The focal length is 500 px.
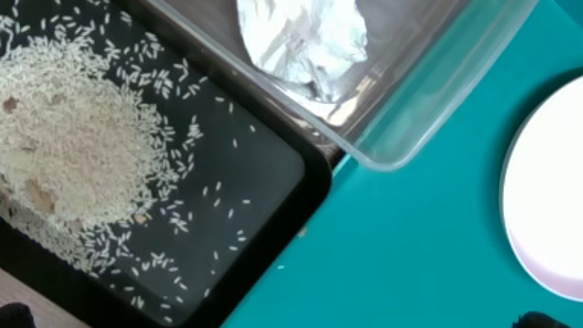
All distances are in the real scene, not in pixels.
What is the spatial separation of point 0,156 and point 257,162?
0.176 meters

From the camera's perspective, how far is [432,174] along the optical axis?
38.6 cm

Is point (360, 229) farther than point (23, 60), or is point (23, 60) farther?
point (360, 229)

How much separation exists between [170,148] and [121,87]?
0.053 m

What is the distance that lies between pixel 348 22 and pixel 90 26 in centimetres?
17.3

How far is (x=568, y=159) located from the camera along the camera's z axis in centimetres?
39.8

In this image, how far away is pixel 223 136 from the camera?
0.355 metres

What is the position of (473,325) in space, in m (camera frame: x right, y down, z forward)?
(0.150, 0.133, 0.414)

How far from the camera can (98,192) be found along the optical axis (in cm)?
34.5

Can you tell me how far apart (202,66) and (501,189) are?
0.240 meters

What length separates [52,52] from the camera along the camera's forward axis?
326 mm

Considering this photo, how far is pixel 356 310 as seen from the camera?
394 millimetres

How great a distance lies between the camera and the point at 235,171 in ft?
1.184

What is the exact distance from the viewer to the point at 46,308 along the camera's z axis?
0.357 m

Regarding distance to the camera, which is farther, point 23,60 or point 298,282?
point 298,282

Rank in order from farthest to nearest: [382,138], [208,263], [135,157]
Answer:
[208,263] > [135,157] > [382,138]

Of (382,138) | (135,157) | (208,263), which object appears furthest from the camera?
(208,263)

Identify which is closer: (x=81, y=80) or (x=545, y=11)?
(x=81, y=80)

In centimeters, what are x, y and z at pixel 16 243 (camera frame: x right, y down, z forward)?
(-19.4, 5.6, 34.2)

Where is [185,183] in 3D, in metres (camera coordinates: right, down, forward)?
(-0.077, 0.014, 0.356)

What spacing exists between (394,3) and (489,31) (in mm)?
91

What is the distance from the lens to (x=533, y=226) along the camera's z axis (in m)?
0.401

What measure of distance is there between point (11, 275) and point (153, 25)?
0.675 feet
